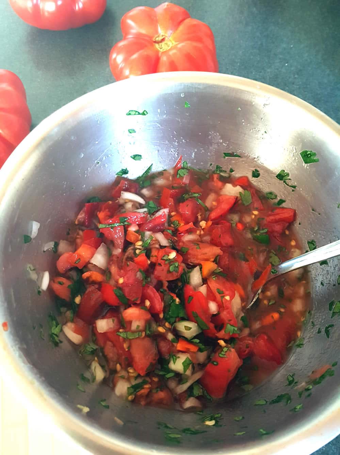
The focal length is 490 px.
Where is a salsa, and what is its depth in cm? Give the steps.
Location: (181, 285)
Edge pixels: (59, 307), (303, 269)
Size in the image = √((303 - 59)² + (307 - 269)²) = 247 px
Physical size ≈ 12.9 cm
Depth = focal length · physical size / size in the image = 490 · 12.9 / 247 = 25.6 cm
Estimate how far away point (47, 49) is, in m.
0.355
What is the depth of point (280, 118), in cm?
25.1
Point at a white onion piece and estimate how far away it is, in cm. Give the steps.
Location: (189, 382)
Edge pixels: (175, 393), (203, 370)
Size in the image = √((203 - 175)² + (393 - 370)²) = 36 px
Physical size ≈ 1.8 cm
Depth = focal length · physical size / size in the image = 490 · 1.8 / 36 = 24.5 cm
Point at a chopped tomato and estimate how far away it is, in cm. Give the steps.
Location: (220, 372)
Edge pixels: (208, 393), (233, 349)
Size in the image = √((233 - 208)² + (393 - 349)²) = 51 px
Physical size ≈ 2.4 cm
Depth = focal length · physical size / size in the image = 490 · 2.4 / 51 = 23.1 cm
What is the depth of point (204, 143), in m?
0.284
